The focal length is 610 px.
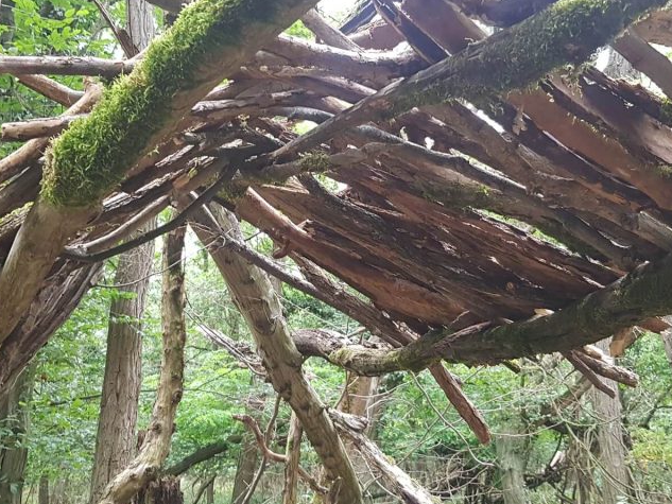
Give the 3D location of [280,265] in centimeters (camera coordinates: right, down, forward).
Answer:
(-21, 5, 235)

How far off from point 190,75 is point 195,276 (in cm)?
989

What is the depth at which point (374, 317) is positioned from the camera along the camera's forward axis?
7.16 feet

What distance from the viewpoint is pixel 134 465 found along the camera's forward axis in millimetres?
2746

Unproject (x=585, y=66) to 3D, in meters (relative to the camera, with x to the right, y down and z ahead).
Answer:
(0.42, -0.32, 1.02)

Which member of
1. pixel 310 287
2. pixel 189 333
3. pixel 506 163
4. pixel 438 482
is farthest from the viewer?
pixel 189 333

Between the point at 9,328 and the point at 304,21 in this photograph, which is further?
the point at 9,328

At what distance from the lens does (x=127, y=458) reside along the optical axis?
210 inches

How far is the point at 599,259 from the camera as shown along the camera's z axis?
1545mm

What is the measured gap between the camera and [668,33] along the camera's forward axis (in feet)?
3.35

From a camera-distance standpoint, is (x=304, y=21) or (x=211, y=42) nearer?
(x=211, y=42)

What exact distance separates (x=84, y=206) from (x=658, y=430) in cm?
1063

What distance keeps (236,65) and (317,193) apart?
28.8 inches

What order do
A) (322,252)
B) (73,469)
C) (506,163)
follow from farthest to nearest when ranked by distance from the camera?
(73,469)
(322,252)
(506,163)

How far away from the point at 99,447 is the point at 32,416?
1.49 metres

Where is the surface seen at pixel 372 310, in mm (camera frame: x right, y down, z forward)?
(130, 208, 2187)

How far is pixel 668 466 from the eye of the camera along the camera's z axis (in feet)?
28.2

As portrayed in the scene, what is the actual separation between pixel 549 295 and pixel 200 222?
1322mm

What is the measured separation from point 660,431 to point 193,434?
23.4ft

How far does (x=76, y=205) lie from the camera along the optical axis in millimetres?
1284

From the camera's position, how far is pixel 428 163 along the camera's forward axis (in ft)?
4.28

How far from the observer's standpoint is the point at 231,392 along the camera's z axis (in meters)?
8.12

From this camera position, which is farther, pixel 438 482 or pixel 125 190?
pixel 438 482
